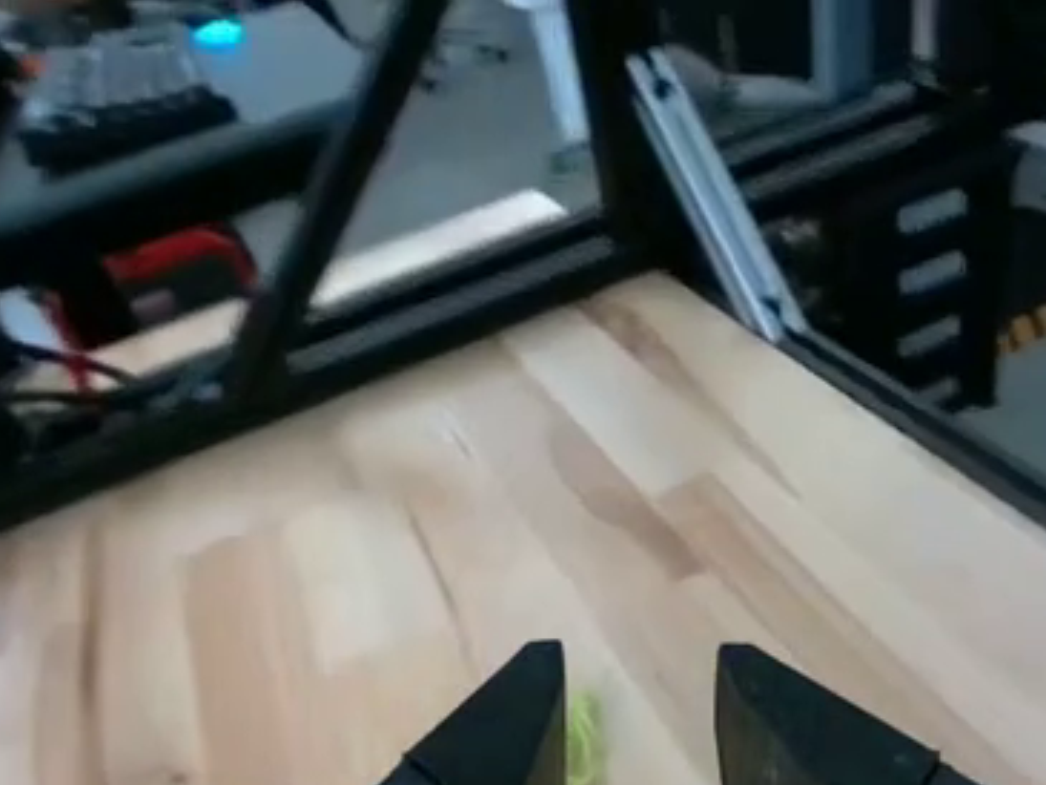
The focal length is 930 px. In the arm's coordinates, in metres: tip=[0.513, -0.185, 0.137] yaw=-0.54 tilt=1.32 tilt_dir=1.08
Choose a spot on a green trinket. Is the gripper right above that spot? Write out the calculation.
Green trinket: at (586, 734)
Where the gripper would land: below the picture
Gap right in the picture ≈ -0.029 m
Gap up in the picture ≈ 0.106 m
Picture right, in the arm's axes = (cos(yaw), sin(yaw)) = (cos(-0.54), sin(-0.54)) = (0.858, -0.514)
Picture up, in the arm's axes = (-sin(yaw), cos(yaw)) = (0.514, 0.858)
Move = gap right × picture right + gap up × picture up = -0.029 × (0.858, -0.514) + 0.106 × (0.514, 0.858) = (0.030, 0.106) m
Goal = tip + move = (0.513, -0.185) + (0.030, 0.106) = (0.543, -0.079) m
Length of the move = √(0.030² + 0.106²) = 0.110 m
Lined up (within 0.02 m)? 0.110 ≥ 0.02, so no
